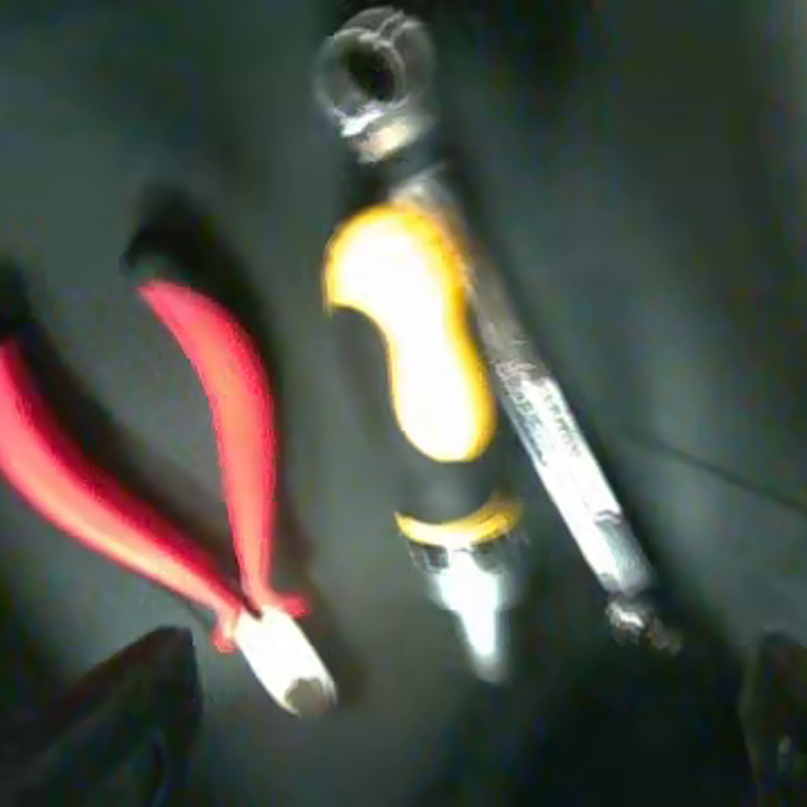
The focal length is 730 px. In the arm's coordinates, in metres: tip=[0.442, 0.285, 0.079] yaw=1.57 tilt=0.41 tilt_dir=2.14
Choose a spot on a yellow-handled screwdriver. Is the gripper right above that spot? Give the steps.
Yellow-handled screwdriver: at (422, 384)
Going straight down, the gripper lands at: (351, 482)
Gap right in the picture ≈ 0.009 m
Gap up in the picture ≈ 0.027 m
Picture right, in the arm's axes = (cos(yaw), sin(yaw)) = (cos(1.57), sin(1.57)) = (0.001, 1.000)
Picture up, in the arm's axes = (-sin(yaw), cos(yaw)) = (-1.000, 0.001)
Move = gap right · picture right + gap up · picture up = 0.009 · (0.001, 1.000) + 0.027 · (-1.000, 0.001) = (-0.027, 0.009) m
Target = tip + move = (0.442, 0.285) + (-0.027, 0.009) = (0.415, 0.294) m
Length of the move = √((-0.027)² + 0.009²) = 0.028 m
Lined up (within 0.02 m)? 0.028 ≥ 0.02, so no
